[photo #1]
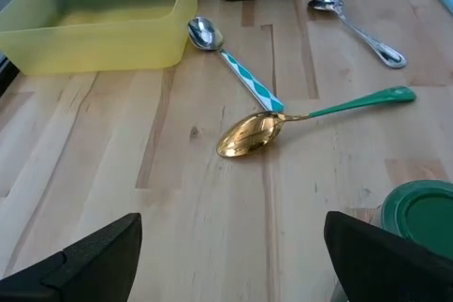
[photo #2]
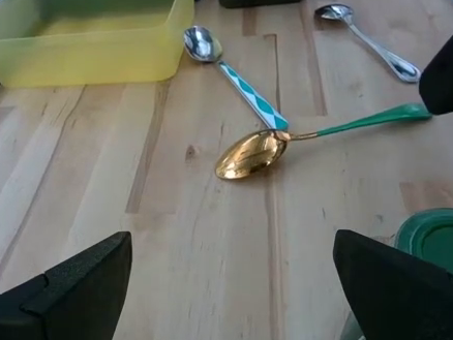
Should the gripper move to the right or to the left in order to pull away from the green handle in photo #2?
left

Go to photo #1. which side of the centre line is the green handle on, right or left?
right

